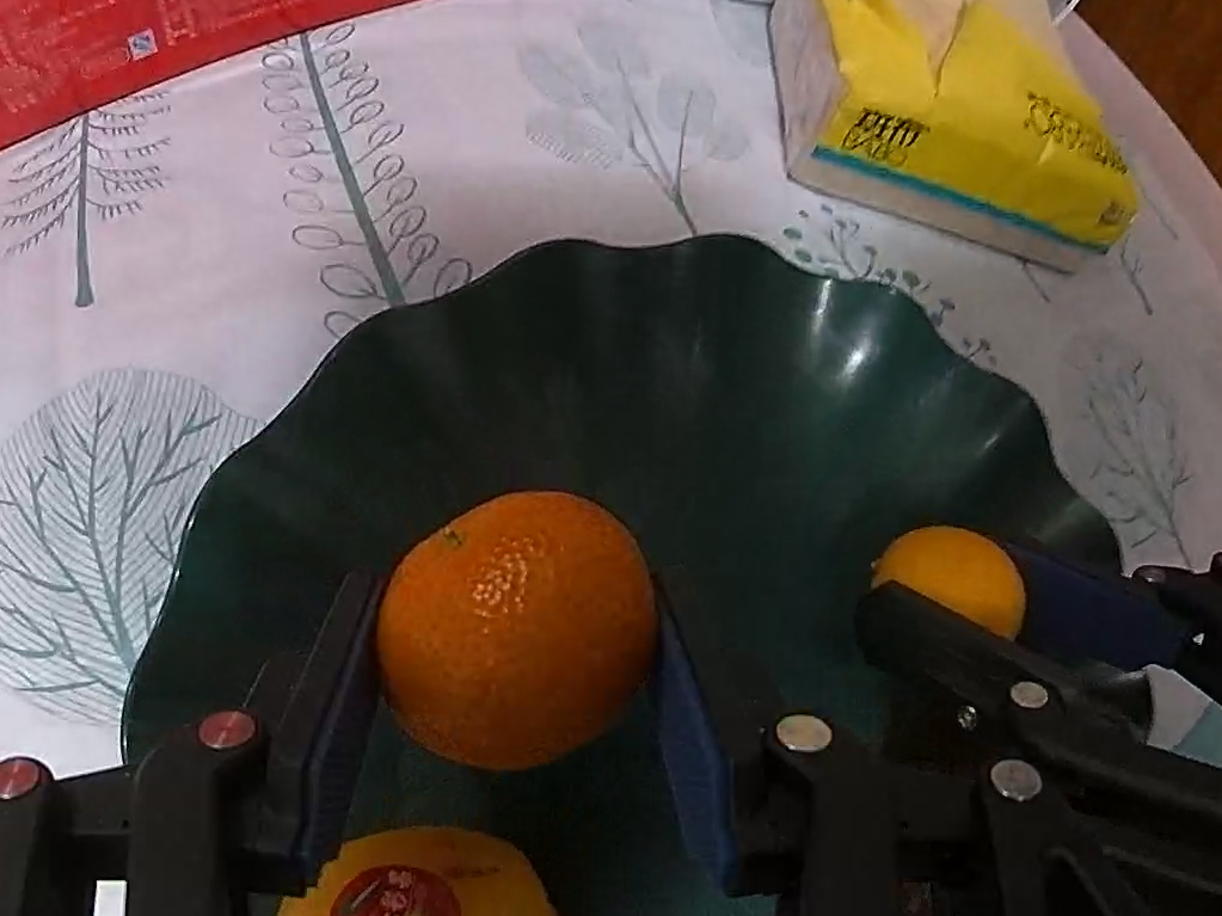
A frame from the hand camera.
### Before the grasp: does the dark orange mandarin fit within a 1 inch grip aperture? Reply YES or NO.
NO

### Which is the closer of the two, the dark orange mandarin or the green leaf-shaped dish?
the dark orange mandarin

